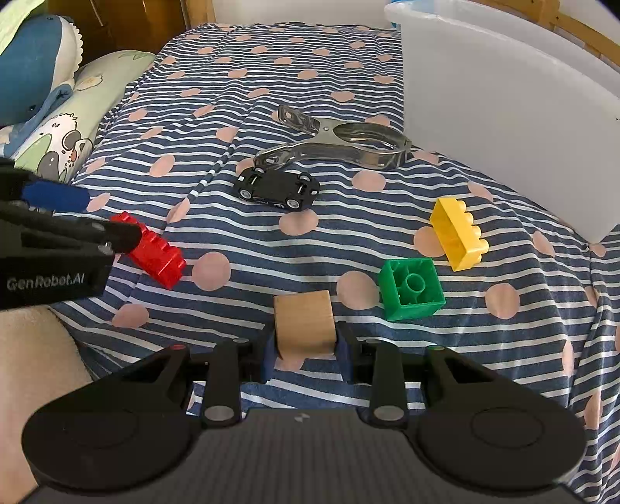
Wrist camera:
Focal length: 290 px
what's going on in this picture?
a gripper is over a bed with a striped, polka-dot sheet, with a few small toys, a metal tool and a white bin lying around.
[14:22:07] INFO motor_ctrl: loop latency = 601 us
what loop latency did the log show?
the log showed a loop latency of 601 us.
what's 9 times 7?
it's 63
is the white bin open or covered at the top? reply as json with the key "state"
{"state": "open"}
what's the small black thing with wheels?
a toy car
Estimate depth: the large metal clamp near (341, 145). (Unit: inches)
Approximately 8.7 in
